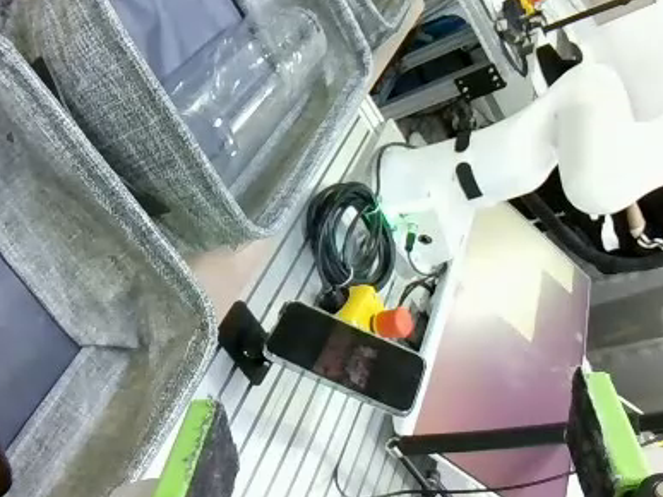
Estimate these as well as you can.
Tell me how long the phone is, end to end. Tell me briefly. Roughly 16.3 cm at its longest.
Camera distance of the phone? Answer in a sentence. Its depth is about 62.0 cm.
